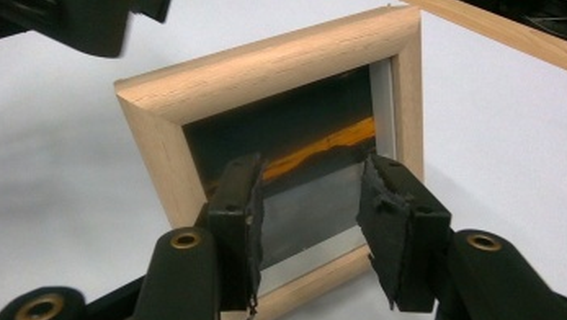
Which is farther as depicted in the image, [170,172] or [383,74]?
[383,74]

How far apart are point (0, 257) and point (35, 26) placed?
0.512 ft

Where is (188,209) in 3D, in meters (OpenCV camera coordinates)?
(-0.032, 0.017, 0.118)

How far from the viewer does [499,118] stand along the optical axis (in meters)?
0.277

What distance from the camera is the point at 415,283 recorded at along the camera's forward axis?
78 millimetres

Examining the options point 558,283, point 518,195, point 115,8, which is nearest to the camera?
point 115,8

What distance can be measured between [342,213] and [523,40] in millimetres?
360

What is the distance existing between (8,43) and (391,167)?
443 mm

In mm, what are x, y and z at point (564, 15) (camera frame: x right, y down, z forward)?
(1251, -644, 1608)

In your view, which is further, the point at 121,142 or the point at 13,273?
the point at 121,142

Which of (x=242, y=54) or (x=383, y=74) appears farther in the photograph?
(x=383, y=74)

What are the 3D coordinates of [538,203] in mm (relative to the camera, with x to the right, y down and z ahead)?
(159, 27, 222)

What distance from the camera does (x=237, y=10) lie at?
412 mm

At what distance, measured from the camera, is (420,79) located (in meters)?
0.156

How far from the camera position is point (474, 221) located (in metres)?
0.213

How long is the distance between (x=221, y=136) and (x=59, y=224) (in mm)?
159

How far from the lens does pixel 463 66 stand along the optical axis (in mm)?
326

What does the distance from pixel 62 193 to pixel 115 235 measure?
5.7 cm

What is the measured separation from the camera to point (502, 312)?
0.052 meters

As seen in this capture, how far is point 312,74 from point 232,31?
0.274 meters

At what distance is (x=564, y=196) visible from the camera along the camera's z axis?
8.84 inches

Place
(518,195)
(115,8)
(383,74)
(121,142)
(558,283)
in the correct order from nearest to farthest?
(115,8) < (383,74) < (558,283) < (518,195) < (121,142)

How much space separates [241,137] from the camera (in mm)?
120
